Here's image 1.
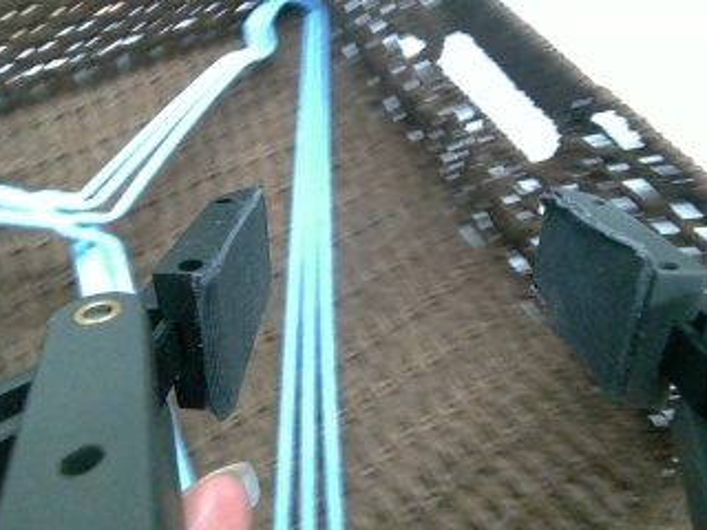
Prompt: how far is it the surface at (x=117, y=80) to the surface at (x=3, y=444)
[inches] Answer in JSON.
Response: {"value_in": 11.3}

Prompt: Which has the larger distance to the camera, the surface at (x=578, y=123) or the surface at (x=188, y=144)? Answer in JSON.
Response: {"value": "surface at (x=188, y=144)"}

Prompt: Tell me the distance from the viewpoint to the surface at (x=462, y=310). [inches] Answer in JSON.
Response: {"value_in": 9.7}

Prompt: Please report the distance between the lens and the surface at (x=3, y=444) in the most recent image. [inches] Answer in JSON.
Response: {"value_in": 2.5}

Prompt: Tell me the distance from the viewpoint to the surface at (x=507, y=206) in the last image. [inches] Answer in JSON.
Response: {"value_in": 9.2}

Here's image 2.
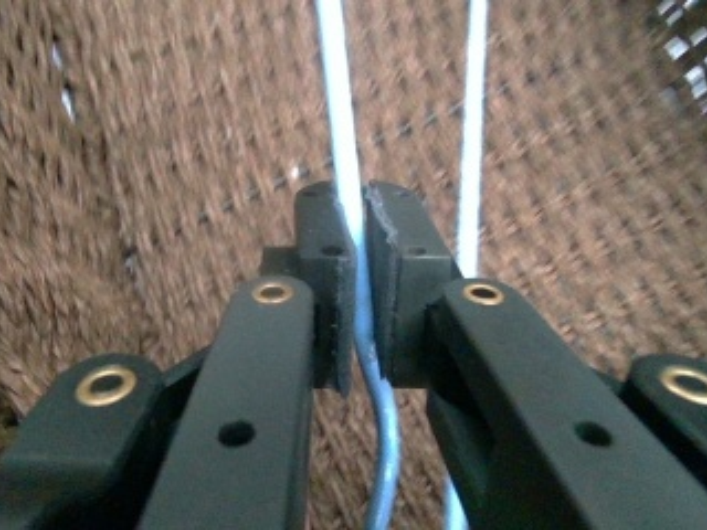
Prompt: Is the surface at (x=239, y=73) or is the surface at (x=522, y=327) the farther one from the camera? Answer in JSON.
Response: {"value": "surface at (x=239, y=73)"}

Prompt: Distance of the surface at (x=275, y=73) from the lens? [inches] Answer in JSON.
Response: {"value_in": 7.9}

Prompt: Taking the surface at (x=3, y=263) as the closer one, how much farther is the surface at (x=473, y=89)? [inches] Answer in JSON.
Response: {"value_in": 4.9}

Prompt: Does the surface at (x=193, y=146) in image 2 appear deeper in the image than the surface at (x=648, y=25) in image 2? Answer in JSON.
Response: {"value": false}

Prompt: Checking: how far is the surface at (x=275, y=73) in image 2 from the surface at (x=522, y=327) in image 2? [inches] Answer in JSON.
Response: {"value_in": 6.6}

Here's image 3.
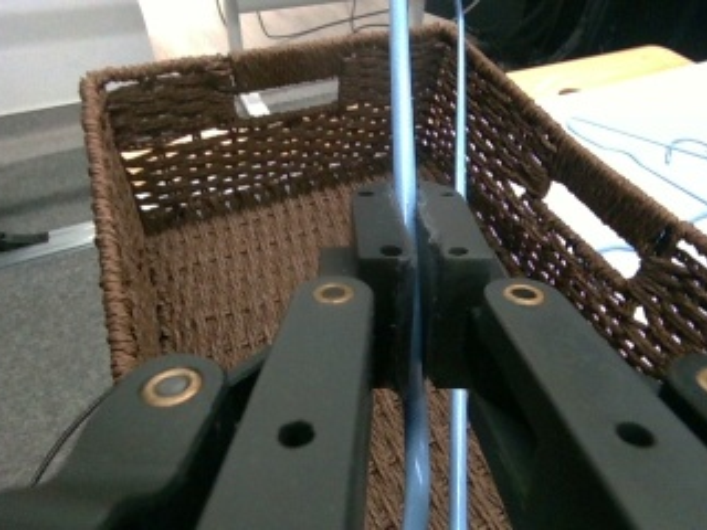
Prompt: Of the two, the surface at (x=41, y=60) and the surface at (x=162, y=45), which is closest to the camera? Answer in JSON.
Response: {"value": "surface at (x=41, y=60)"}

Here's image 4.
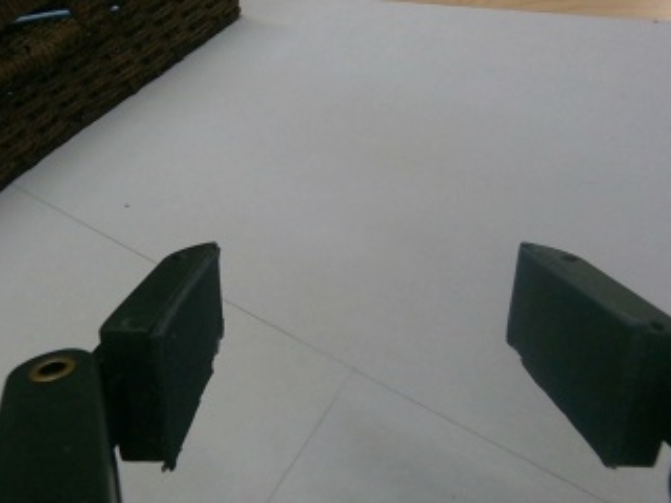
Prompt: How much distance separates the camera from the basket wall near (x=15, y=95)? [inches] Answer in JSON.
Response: {"value_in": 11.7}

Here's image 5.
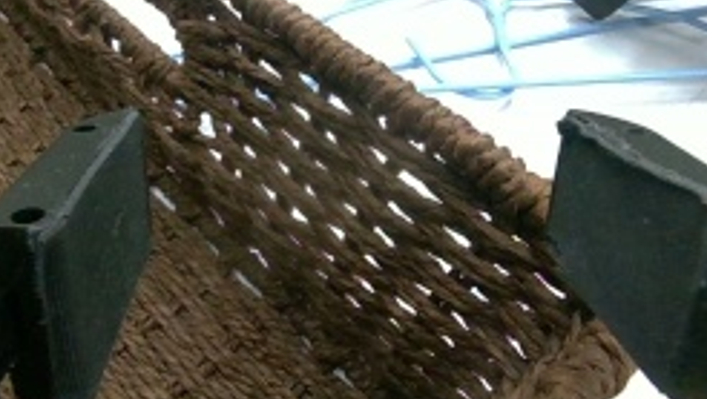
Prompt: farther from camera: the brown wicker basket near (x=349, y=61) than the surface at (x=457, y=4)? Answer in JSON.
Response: {"value": false}

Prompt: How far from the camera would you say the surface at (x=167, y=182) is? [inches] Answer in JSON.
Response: {"value_in": 9.9}

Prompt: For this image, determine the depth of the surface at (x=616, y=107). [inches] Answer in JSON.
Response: {"value_in": 13.4}

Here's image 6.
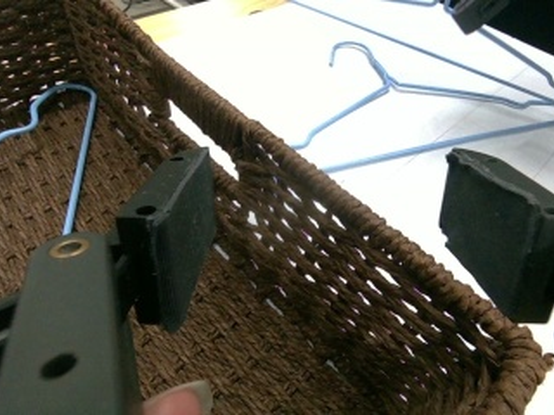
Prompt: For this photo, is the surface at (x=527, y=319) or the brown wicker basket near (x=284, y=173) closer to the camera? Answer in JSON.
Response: {"value": "surface at (x=527, y=319)"}

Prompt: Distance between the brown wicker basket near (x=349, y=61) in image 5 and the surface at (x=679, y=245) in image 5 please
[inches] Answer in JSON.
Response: {"value_in": 3.5}

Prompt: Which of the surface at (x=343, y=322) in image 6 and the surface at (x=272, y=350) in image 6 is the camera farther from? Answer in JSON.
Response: {"value": "surface at (x=272, y=350) in image 6"}

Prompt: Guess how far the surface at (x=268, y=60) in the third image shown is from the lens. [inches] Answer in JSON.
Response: {"value_in": 12.8}

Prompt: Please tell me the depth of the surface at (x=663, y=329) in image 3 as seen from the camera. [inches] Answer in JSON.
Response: {"value_in": 9.8}

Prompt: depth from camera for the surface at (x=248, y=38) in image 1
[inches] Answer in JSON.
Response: {"value_in": 12.6}

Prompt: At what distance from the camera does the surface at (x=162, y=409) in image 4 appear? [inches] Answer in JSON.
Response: {"value_in": 2.7}

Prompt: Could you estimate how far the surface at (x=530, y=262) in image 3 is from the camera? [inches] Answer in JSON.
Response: {"value_in": 13.1}

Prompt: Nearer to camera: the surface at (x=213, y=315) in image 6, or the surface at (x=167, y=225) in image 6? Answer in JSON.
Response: {"value": "surface at (x=167, y=225) in image 6"}

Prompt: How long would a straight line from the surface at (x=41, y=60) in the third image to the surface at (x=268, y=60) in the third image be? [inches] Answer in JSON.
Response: {"value_in": 57.0}

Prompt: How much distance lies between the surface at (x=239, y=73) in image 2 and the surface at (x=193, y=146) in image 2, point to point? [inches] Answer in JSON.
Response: {"value_in": 1.5}

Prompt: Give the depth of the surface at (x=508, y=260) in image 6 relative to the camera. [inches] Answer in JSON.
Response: {"value_in": 3.2}

